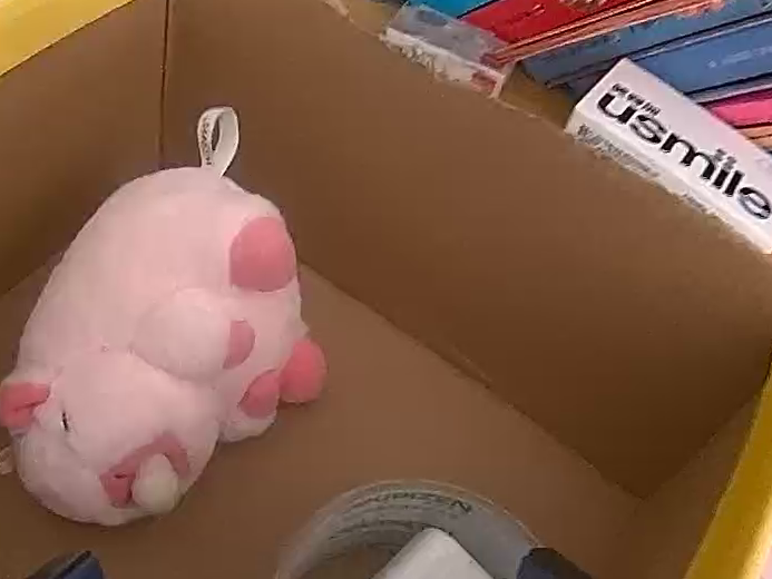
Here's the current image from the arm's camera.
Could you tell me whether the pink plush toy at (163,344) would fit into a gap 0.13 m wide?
yes

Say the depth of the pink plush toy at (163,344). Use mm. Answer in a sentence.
The pink plush toy at (163,344) has a depth from the camera of 219 mm.

